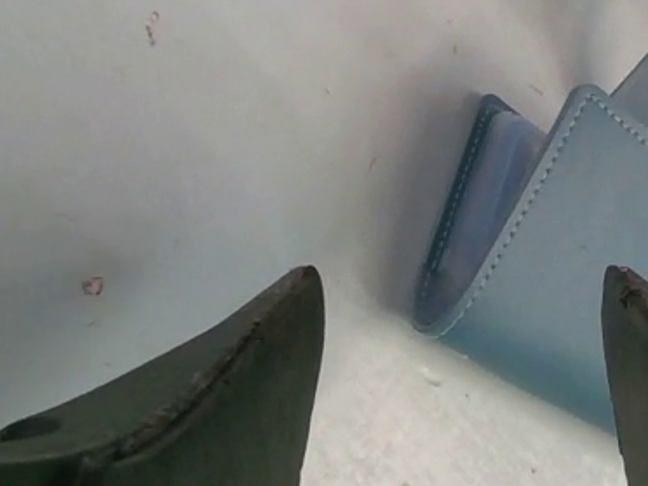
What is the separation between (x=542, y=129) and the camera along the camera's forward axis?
0.750 ft

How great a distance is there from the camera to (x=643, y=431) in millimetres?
107

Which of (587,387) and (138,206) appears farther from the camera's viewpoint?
(587,387)

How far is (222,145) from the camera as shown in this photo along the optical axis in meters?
0.18

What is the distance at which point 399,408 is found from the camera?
189 millimetres

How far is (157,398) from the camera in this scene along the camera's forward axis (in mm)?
89

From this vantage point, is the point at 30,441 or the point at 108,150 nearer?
the point at 30,441

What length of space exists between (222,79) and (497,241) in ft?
0.25

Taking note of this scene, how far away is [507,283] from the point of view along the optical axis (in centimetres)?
17.6

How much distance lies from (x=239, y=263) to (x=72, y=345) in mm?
37

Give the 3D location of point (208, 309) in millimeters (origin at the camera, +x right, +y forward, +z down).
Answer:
(-24, 170, 14)

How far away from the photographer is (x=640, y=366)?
10.8cm

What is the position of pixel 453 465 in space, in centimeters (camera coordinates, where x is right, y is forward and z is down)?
(3.4, 19.4, 5.7)

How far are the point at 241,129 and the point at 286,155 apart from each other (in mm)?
12

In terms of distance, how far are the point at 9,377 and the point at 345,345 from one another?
0.230 feet

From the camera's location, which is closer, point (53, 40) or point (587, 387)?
point (53, 40)

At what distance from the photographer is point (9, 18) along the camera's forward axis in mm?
160

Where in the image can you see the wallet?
[607,251]
